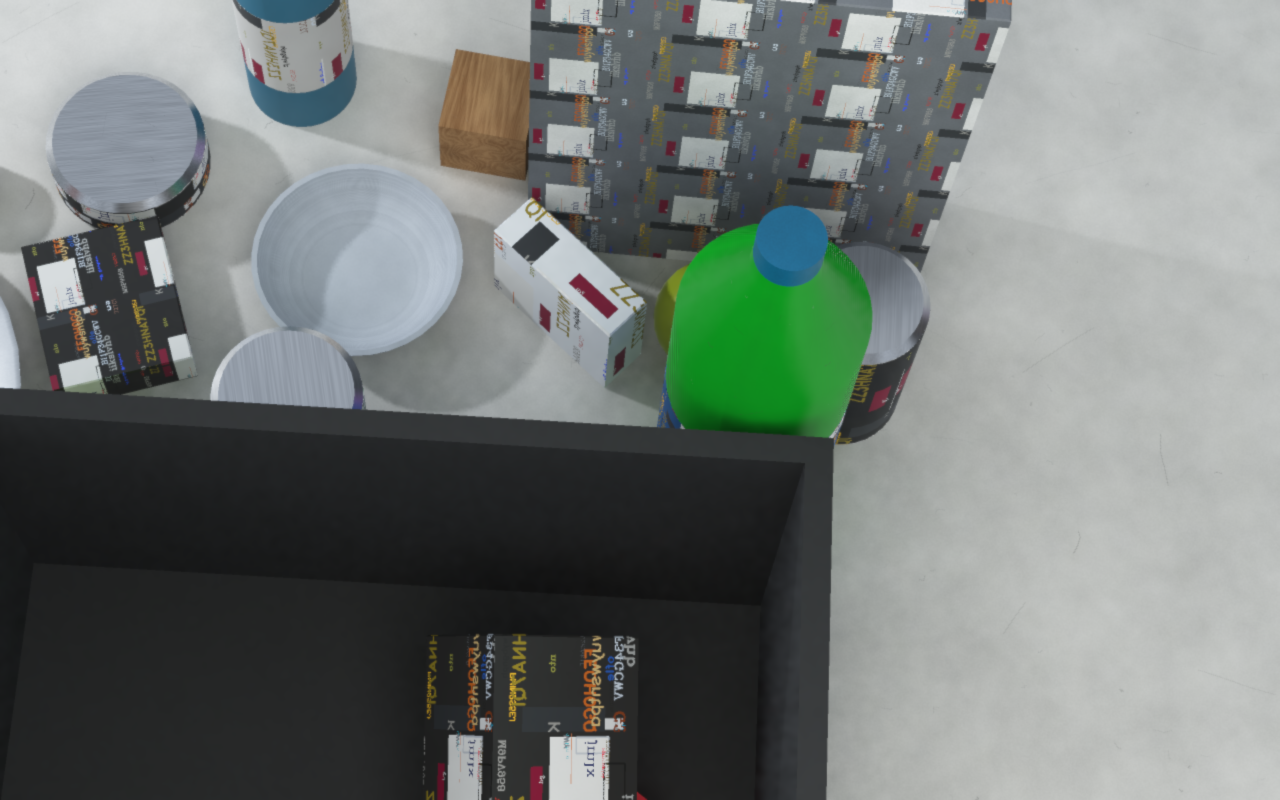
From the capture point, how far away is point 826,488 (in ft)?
3.715

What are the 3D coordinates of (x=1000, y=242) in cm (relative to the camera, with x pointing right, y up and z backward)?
(19.9, 8.7, -142.4)

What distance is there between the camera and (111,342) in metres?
1.349

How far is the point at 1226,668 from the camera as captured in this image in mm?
1341

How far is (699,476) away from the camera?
1.159 meters

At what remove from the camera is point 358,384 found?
1.260 m

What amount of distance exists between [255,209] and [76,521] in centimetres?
23.0

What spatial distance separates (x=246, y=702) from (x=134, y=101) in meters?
0.333

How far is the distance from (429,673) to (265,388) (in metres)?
0.161

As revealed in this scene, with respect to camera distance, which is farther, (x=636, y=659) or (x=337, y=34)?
(x=337, y=34)

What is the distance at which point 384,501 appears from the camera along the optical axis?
121.1 cm

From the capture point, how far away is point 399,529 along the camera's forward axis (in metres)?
1.249

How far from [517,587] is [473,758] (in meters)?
0.162

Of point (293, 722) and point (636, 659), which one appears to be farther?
point (293, 722)

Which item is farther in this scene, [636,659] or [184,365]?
[184,365]

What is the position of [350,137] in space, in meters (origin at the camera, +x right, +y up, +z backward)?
(-0.160, 0.145, -1.428)

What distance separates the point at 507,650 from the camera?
3.855ft
